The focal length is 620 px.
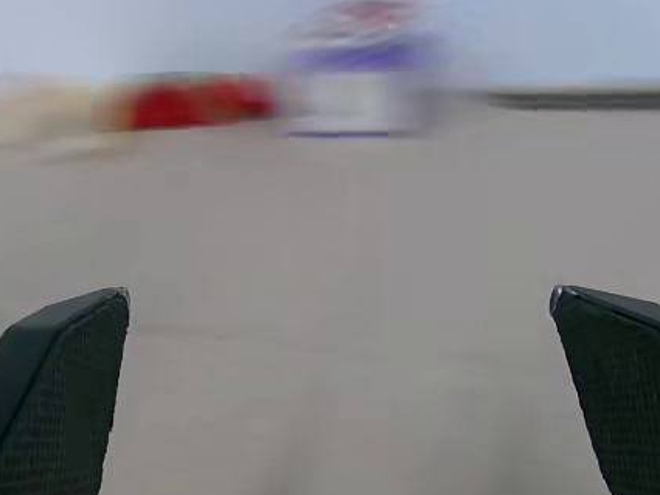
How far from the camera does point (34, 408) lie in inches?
2.48

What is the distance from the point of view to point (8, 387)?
0.062 meters

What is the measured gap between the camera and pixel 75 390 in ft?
0.243

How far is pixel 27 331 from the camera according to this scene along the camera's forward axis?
70mm

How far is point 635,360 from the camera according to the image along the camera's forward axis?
0.265 feet

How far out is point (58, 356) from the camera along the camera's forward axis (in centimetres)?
6.9

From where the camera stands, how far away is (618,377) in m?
0.085

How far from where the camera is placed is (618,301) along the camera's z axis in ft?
0.293

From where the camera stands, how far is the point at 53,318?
7.4cm

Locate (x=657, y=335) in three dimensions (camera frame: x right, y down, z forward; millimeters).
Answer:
(39, 11, 76)
